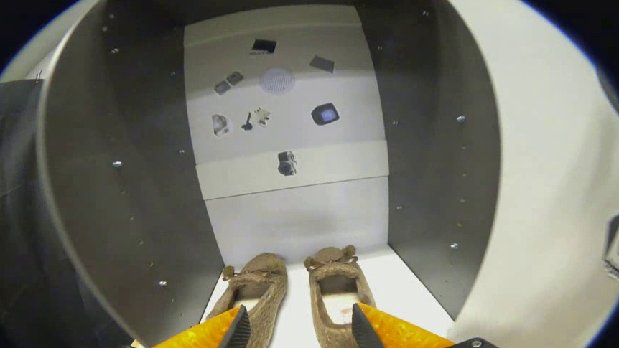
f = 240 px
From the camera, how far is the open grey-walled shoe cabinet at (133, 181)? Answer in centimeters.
20.4 centimeters

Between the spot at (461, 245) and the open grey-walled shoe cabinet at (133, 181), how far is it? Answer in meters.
0.360 meters

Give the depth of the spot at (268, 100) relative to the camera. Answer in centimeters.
38.7 centimeters

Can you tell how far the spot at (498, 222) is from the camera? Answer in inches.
5.4 inches

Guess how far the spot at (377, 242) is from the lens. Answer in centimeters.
43.4 centimeters

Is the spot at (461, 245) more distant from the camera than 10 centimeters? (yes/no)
Yes

